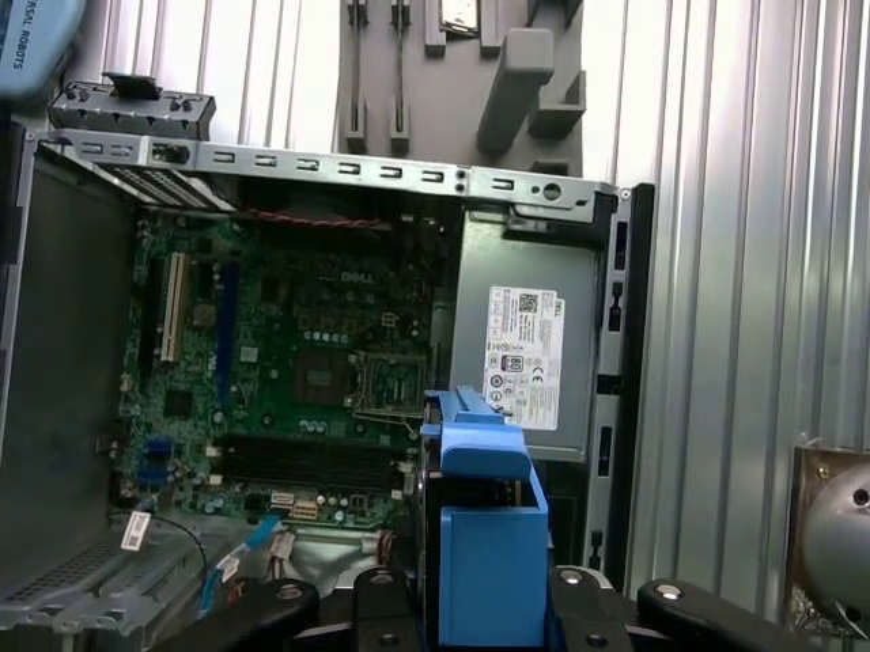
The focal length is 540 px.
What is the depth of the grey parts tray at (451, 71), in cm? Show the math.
True span ≈ 19.9 cm
Opposite edges: (341, 82), (582, 88)
Span in the image = √((582 − 341)² + (88 − 82)²) = 241 px
Depth = focal length × true span ÷ span in the image = 540 × 19.9 ÷ 241 = 44.6 cm
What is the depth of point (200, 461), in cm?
42.7
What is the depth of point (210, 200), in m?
0.405
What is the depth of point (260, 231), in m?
0.435
